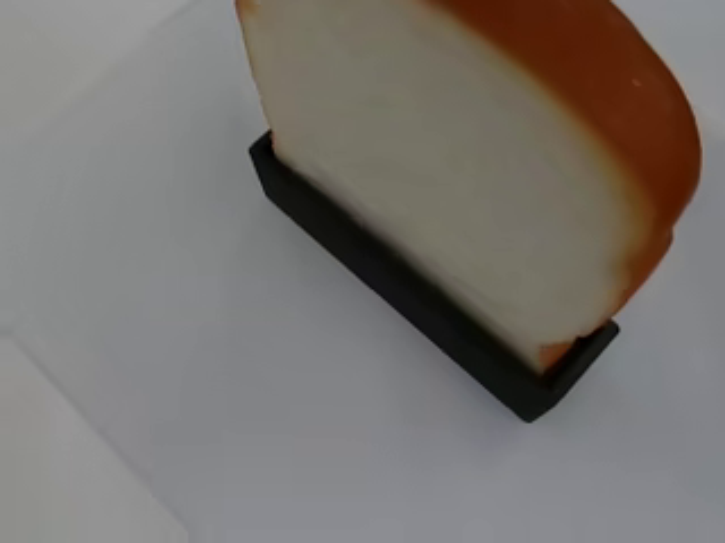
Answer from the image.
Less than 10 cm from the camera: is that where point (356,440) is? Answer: No.
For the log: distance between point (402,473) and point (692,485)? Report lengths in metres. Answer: About 0.104 m.
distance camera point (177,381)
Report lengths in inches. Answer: About 10.9 in.
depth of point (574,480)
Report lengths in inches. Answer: About 10.0 in.
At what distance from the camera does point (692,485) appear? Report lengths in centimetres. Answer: About 25.0 cm.
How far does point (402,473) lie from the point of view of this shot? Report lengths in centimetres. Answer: About 25.8 cm.
